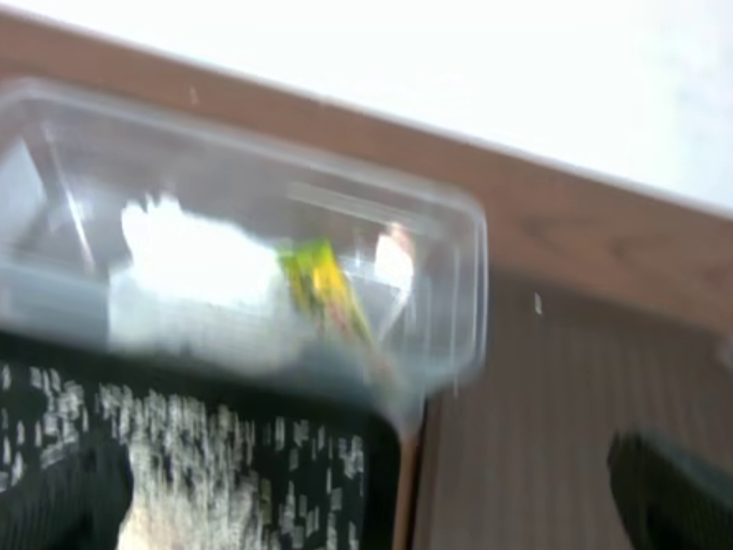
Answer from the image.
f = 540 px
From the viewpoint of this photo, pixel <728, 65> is 0.470 m away.
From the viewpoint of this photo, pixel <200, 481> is 0.323 m away.
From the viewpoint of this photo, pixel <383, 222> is 0.392 m away.
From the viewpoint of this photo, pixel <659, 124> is 0.529 m away.
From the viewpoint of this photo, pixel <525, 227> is 0.513 m away.
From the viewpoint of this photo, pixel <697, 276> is 0.527 m away.
